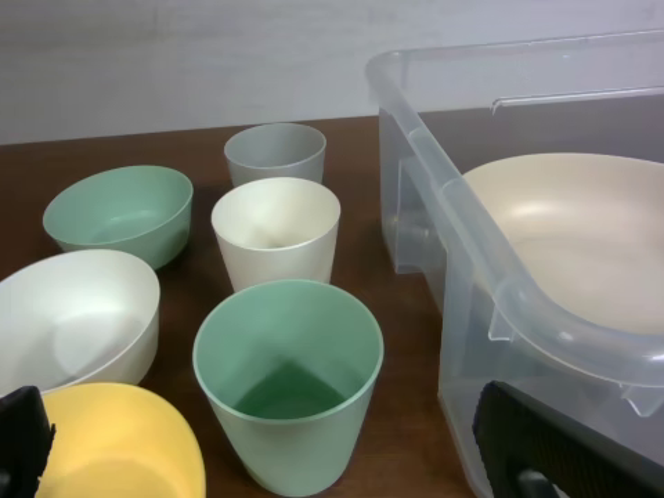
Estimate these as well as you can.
Q: In image coordinates, is the container @ x=602, y=94 located right or left of the yellow bowl @ x=125, y=454?
a) right
b) left
A: a)
Q: In the picture, would the green cup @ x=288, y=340 be moved right or left to get to the container @ x=602, y=94?
a) left
b) right
A: b)
Q: Down or up in the picture: which way must the container @ x=602, y=94 go to end up at the yellow bowl @ x=125, y=454?
a) up
b) down
A: b)
Q: In the camera image, is the green cup up or down from the container @ x=602, y=94?
a) down
b) up
A: a)
